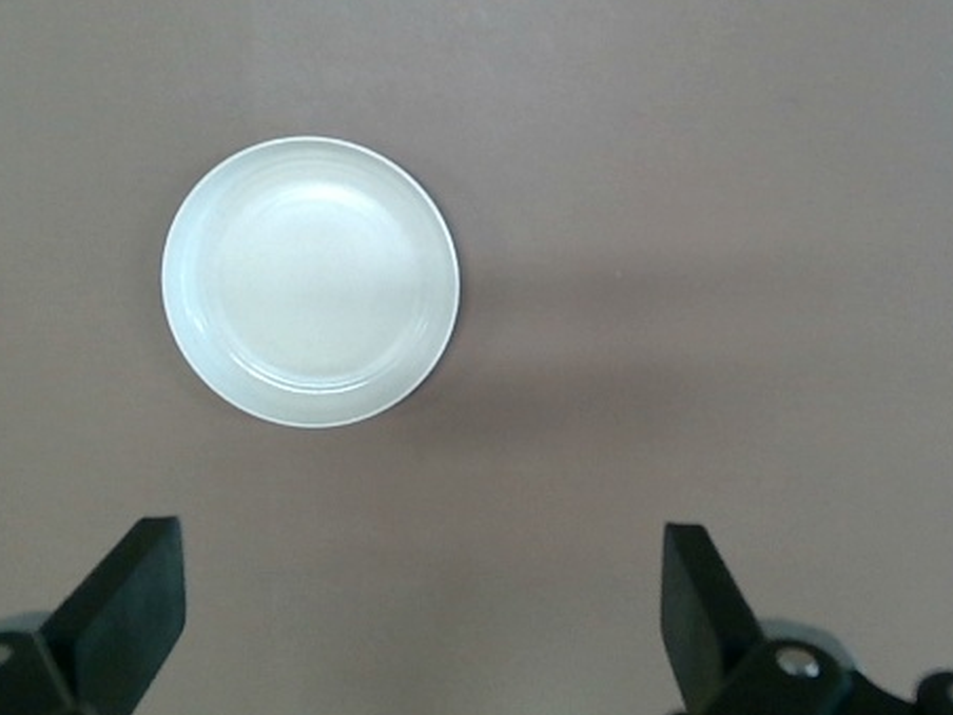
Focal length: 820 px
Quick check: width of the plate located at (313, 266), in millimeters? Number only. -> 197
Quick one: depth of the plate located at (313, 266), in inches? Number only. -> 22.1
